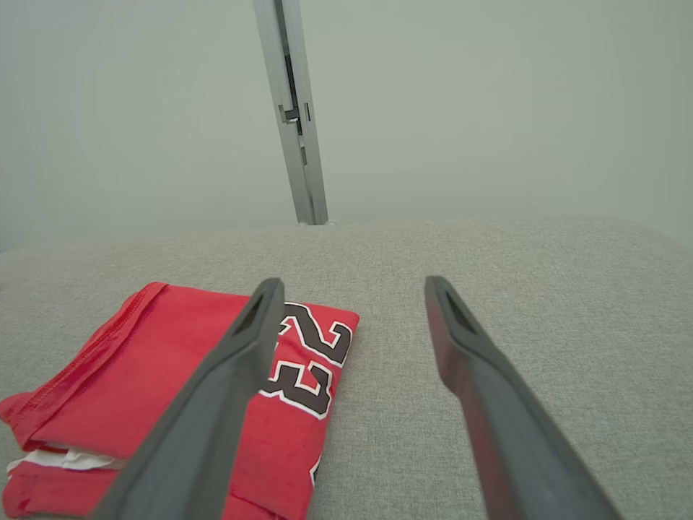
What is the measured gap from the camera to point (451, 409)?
0.244 meters

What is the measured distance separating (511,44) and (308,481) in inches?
29.01

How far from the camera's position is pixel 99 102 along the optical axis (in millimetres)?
761

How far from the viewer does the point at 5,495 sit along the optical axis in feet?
0.687

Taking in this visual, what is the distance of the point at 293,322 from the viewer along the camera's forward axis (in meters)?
0.280

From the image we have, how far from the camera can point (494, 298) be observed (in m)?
0.337

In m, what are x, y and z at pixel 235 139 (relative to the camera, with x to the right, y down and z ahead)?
(-0.242, -0.266, 0.774)

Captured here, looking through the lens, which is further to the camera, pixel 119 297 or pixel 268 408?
pixel 119 297

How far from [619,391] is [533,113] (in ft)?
1.968

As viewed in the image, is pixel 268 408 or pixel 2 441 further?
pixel 2 441

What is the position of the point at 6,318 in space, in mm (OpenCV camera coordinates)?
(-388, 67, 388)

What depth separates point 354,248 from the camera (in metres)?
0.446

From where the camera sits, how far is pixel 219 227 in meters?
0.896

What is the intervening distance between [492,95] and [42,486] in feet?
2.624

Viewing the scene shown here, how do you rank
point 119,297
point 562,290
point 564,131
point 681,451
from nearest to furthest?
point 681,451, point 562,290, point 119,297, point 564,131

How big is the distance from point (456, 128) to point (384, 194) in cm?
20.0

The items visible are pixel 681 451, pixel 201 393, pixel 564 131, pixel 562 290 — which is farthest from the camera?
pixel 564 131

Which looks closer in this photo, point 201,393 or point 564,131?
point 201,393

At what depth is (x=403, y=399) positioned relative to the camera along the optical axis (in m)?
0.254

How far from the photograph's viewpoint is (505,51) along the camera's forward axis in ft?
2.076

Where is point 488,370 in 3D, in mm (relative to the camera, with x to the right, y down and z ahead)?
(30, 24, 76)

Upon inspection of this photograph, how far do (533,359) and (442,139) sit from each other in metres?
0.557

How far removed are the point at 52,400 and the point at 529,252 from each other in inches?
17.82
